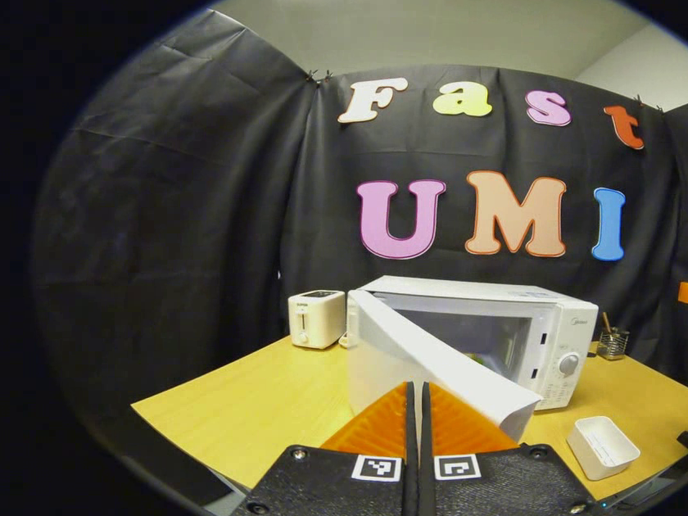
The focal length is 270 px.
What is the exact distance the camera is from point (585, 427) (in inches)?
6.82

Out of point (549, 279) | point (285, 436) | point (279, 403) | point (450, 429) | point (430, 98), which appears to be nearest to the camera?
point (450, 429)

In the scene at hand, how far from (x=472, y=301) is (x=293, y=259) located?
0.788 meters

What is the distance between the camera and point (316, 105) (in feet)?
3.417

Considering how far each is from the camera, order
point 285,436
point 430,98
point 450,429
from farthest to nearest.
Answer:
point 430,98 → point 285,436 → point 450,429

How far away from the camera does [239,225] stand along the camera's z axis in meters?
0.862

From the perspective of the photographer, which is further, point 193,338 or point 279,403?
point 193,338

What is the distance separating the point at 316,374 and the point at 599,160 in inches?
47.78

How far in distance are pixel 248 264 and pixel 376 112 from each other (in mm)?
820

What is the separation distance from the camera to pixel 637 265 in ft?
1.519

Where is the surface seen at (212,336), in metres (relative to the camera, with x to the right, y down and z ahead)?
(-0.444, 0.269, 0.744)

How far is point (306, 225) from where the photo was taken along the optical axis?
3.331ft

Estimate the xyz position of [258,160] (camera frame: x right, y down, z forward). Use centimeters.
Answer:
(-34.1, -40.9, 89.2)

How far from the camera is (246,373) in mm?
548

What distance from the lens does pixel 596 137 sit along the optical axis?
1.750ft

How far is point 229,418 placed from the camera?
1.168 feet

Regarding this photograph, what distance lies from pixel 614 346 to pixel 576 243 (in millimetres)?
411

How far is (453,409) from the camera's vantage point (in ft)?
0.326

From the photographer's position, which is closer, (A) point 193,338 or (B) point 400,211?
(A) point 193,338

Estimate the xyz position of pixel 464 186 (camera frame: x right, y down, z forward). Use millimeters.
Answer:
(375, -270, 749)

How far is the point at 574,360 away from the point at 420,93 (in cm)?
110.7

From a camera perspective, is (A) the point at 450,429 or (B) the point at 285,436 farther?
(B) the point at 285,436

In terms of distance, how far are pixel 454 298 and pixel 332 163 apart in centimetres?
82.7
